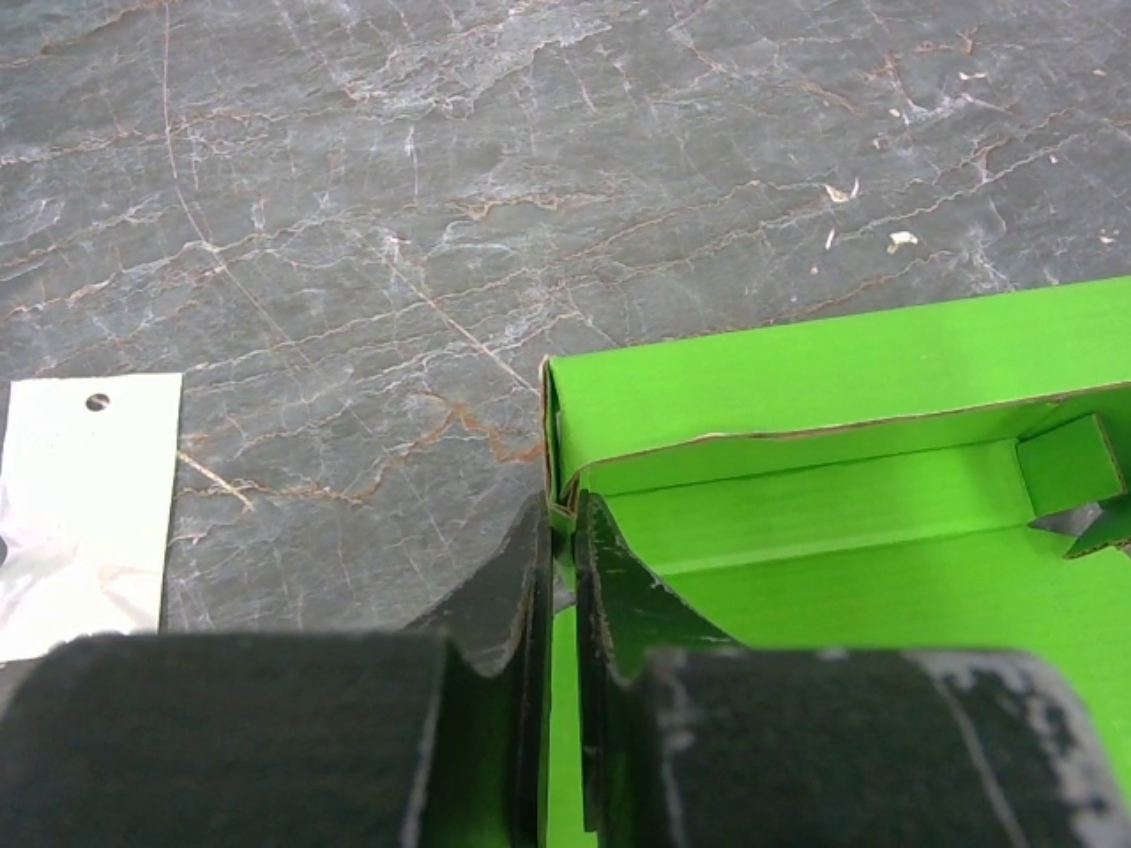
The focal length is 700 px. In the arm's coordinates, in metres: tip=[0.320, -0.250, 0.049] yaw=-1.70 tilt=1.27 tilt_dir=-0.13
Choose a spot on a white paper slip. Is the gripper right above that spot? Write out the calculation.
White paper slip: pixel (89, 463)
Where the gripper would land: (565, 516)
Error right in the picture: about -0.133 m
Error up in the picture: about 0.025 m
Picture right, in the arm's axes = (cos(yaw), sin(yaw)) = (cos(-1.70), sin(-1.70)) = (-0.129, -0.992)
Picture up, in the arm's axes = (-sin(yaw), cos(yaw)) = (0.992, -0.129)
Move = error right * picture right + error up * picture up = -0.133 * (-0.129, -0.992) + 0.025 * (0.992, -0.129) = (0.042, 0.129) m
New position = tip + move = (0.320, -0.250) + (0.042, 0.129) = (0.362, -0.121) m
Distance to move = sqrt(0.042^2 + 0.129^2) = 0.136 m
Lined up (within 0.02 m)? 0.136 >= 0.02, so no
